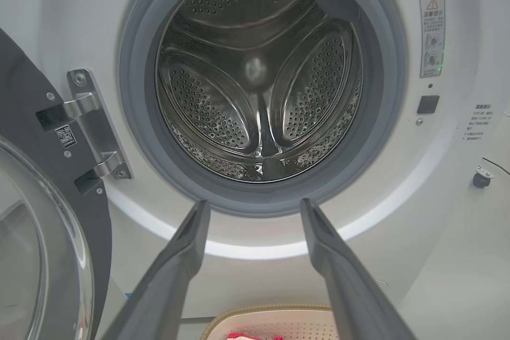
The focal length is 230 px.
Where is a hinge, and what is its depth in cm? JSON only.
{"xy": [84, 109], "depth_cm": 23.7}
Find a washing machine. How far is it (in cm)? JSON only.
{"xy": [140, 106], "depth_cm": 25.8}
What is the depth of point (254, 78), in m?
0.522
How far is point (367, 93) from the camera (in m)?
0.272
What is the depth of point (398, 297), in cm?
45.2
